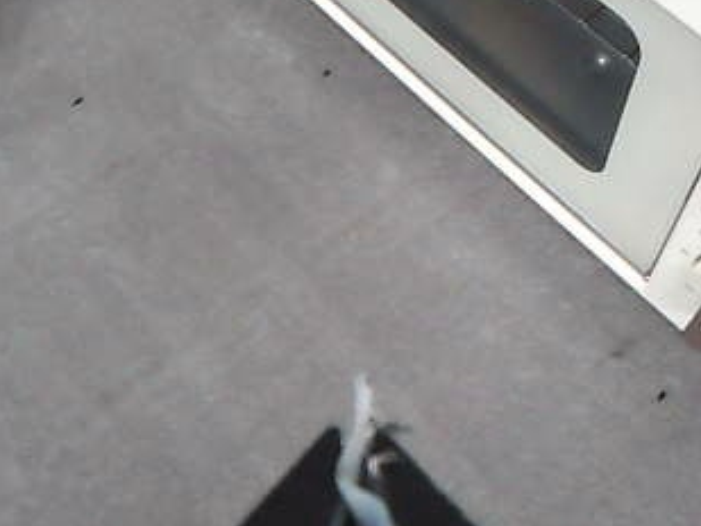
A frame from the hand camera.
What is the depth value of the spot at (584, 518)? 0.396 m
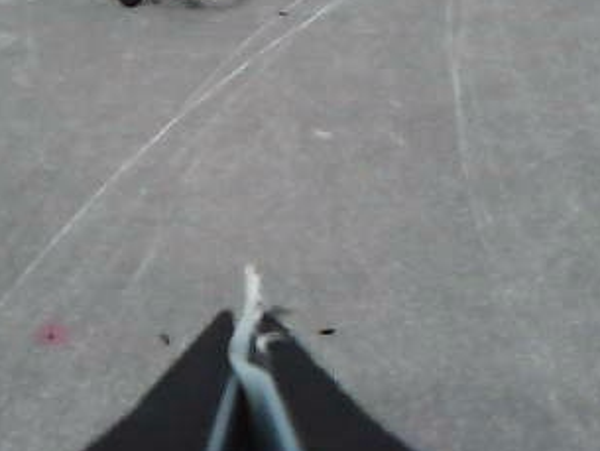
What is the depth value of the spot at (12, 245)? 0.312 m
